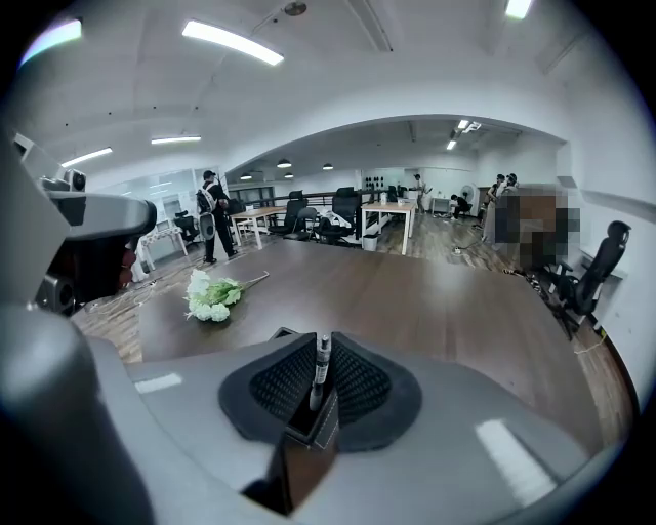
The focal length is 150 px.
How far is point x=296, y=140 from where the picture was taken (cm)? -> About 285.5 cm.
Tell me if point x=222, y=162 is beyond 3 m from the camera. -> Yep.
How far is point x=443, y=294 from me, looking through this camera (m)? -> About 0.400 m.
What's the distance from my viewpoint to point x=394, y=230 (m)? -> About 3.895 m.
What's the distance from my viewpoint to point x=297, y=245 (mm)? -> About 875 mm.
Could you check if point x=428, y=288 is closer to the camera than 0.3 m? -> Nope.
